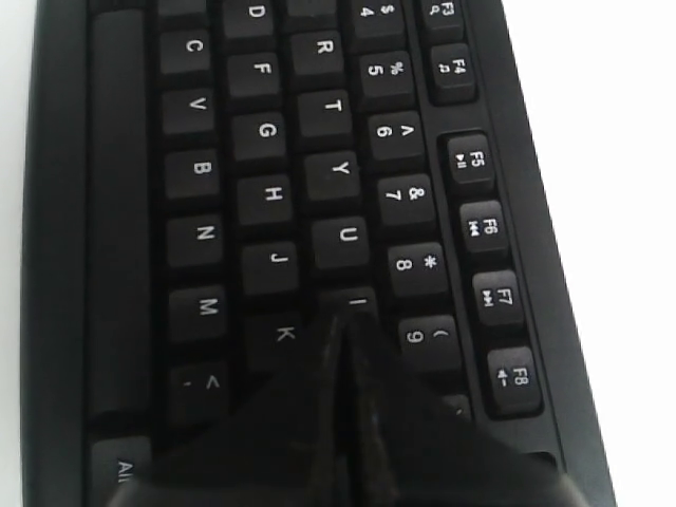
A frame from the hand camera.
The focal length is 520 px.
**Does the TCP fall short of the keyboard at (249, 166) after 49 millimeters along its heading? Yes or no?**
No

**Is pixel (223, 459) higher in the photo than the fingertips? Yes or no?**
No

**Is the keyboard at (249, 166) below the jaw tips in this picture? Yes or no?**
No

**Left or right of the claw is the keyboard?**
Left

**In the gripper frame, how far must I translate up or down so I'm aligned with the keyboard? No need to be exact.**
Up 41 millimeters

